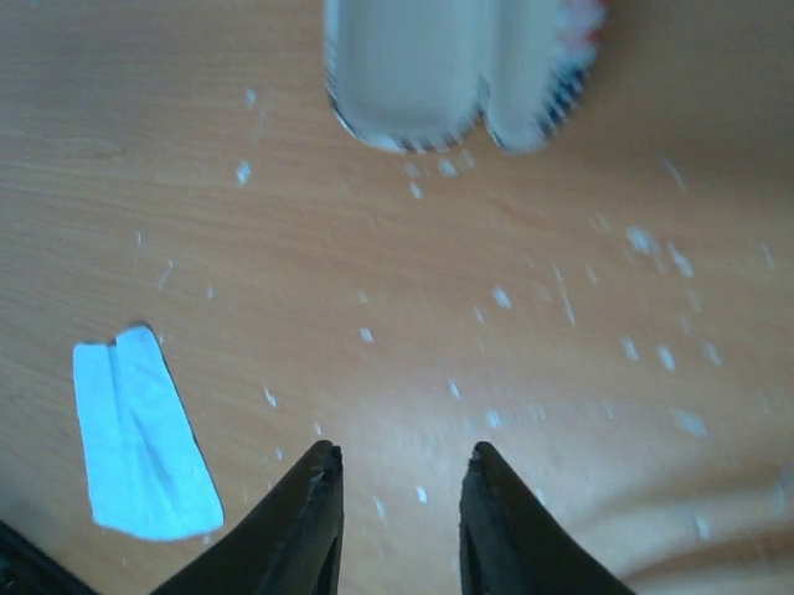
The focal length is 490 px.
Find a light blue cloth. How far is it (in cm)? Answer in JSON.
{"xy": [153, 492], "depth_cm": 31.5}
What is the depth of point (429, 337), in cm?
21.6
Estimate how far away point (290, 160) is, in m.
0.240
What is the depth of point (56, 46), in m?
0.314
